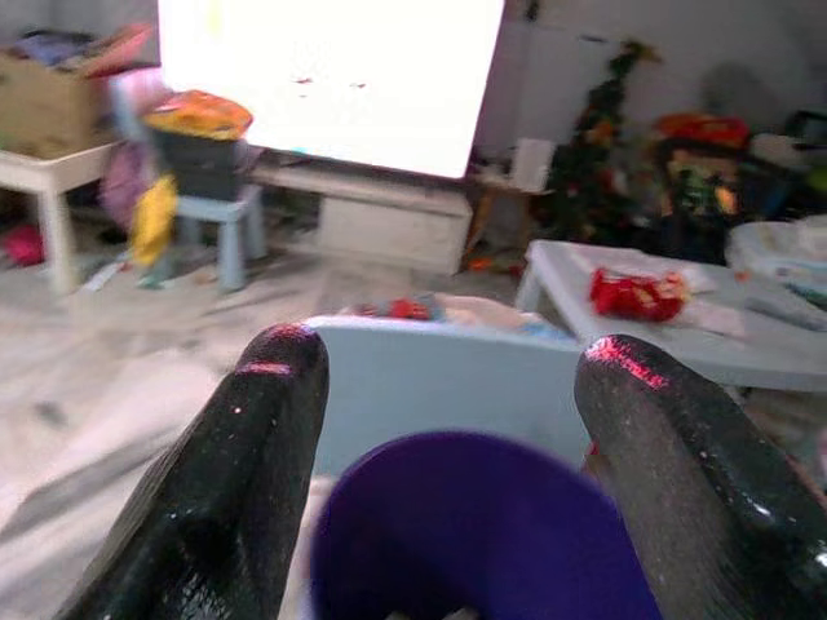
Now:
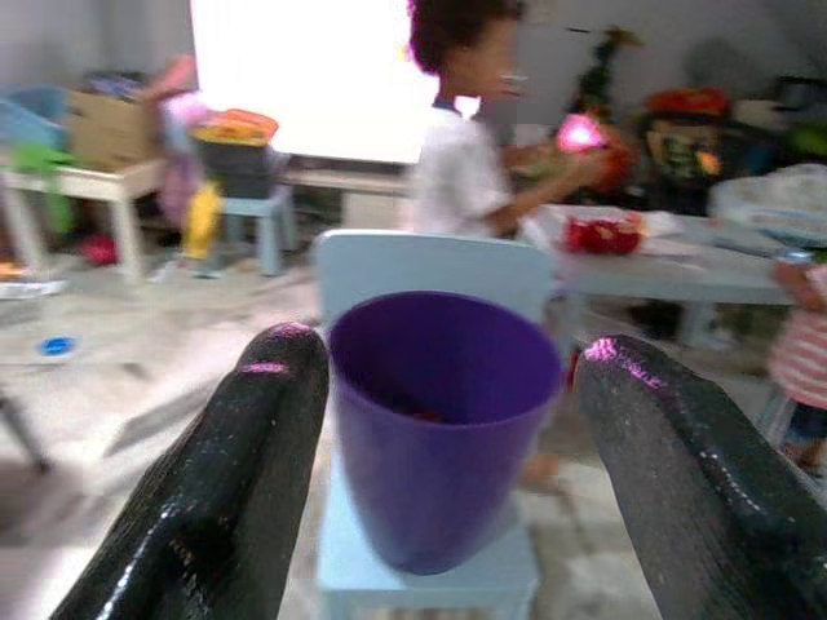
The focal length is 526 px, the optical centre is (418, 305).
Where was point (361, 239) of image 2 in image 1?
[358, 329]
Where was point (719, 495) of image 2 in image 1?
on the gripper
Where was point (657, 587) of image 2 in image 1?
on the gripper
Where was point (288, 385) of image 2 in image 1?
on the gripper
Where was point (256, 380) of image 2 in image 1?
on the gripper
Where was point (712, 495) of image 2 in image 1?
on the gripper
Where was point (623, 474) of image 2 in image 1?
on the gripper
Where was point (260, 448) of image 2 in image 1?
on the gripper
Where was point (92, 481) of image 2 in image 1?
out of view
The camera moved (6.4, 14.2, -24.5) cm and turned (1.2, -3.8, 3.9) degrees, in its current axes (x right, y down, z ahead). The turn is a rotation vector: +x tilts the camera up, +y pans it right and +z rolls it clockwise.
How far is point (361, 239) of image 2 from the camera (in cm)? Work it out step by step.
In image 1: (358, 329)
Lens distortion: small
Corrected for the turn = (358, 329) rotated by (-1.2, 3.8, -3.9) degrees = (395, 343)
Shift in y = 343 - 239 = 104 px
Pixels from centre = 343 - 305 = 38 px
Depth = (focal length * move down - pixels from centre * move ahead) / shift = (526 * 14.2 - 38 * (-24.5)) / 104 = (7469.2 - (-931)) / 104 = 8400.2 / 104 = 80.8 cm
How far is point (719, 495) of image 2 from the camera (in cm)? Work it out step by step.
In image 1: it moves with the camera, so can't triangulate
Estimated depth: about 6.2 cm
